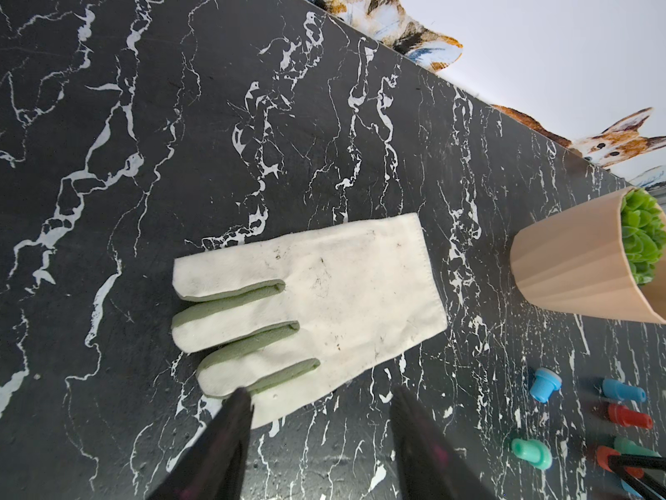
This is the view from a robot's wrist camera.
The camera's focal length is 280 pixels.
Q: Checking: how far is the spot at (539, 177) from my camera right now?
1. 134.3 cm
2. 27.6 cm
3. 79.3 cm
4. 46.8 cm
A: 4
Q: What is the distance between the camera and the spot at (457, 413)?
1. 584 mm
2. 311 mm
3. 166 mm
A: 2
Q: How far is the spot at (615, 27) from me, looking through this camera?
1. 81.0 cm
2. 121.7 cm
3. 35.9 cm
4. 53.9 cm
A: 3
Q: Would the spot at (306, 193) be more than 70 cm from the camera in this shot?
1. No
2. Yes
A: 1
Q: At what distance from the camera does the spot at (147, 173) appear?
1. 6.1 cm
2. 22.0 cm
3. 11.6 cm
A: 2
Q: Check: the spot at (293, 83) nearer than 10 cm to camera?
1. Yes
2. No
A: 2
